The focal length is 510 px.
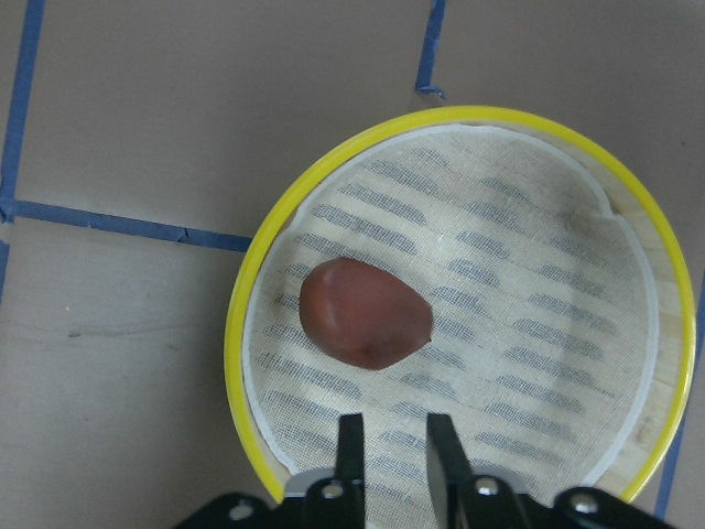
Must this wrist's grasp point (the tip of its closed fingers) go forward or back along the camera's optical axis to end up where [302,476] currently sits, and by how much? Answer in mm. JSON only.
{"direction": "back", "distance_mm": 27}

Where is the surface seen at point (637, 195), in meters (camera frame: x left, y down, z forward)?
(-0.140, -0.035, 0.254)

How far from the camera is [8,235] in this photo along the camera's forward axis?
0.32 m

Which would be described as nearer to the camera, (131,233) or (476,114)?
(476,114)

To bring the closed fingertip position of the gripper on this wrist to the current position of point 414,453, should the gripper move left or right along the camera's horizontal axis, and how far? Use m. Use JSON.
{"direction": "right", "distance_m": 0.023}

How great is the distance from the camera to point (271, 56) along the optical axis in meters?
0.33

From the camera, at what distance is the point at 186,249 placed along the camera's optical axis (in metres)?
0.33

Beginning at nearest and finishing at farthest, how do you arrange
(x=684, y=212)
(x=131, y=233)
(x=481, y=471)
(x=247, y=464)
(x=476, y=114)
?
(x=476, y=114) < (x=481, y=471) < (x=131, y=233) < (x=247, y=464) < (x=684, y=212)

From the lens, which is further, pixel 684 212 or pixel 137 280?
pixel 684 212

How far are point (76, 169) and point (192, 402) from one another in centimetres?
16.6

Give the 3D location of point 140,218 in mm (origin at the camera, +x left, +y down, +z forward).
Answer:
(137, -30, 325)

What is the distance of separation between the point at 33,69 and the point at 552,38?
33.9cm

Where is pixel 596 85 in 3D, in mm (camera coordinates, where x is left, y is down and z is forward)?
(-171, -128, 361)

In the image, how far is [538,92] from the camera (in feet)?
1.17

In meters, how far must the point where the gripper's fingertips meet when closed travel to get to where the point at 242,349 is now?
0.11

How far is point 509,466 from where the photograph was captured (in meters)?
0.30

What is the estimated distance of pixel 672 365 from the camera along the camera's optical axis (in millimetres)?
261

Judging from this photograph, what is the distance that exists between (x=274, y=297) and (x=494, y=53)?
0.22m

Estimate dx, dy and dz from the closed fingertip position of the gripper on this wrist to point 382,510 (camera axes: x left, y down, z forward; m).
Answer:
(-0.002, 0.072, 0.111)

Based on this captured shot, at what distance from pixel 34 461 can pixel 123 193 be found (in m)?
0.18

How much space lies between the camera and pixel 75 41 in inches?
12.32

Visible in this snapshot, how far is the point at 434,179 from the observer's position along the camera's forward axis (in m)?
0.28

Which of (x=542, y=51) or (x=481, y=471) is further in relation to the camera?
(x=542, y=51)

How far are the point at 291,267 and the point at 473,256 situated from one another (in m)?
0.11

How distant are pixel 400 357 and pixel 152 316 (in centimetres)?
16.5

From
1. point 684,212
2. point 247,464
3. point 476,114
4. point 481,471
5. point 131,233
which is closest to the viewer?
point 476,114

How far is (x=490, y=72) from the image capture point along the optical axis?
13.77 inches
